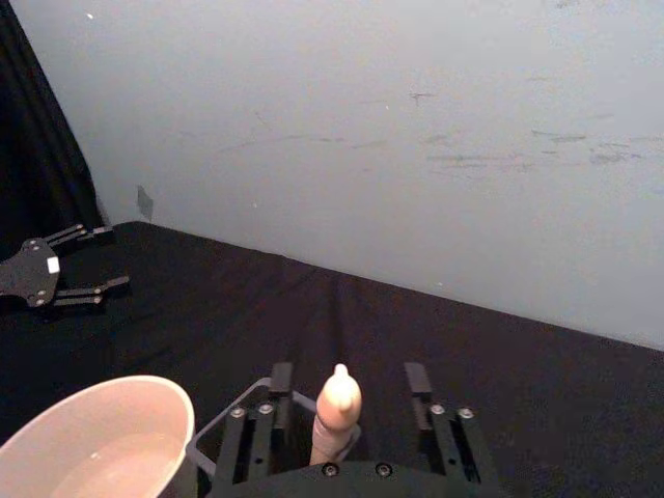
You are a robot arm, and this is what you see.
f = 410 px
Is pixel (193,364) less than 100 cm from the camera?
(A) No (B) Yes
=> B
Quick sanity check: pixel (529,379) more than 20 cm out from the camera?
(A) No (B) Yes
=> B
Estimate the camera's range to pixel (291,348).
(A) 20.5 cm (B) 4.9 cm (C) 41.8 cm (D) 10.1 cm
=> C
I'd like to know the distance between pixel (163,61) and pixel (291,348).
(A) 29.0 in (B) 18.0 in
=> B
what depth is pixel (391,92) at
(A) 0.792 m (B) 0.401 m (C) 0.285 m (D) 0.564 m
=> B
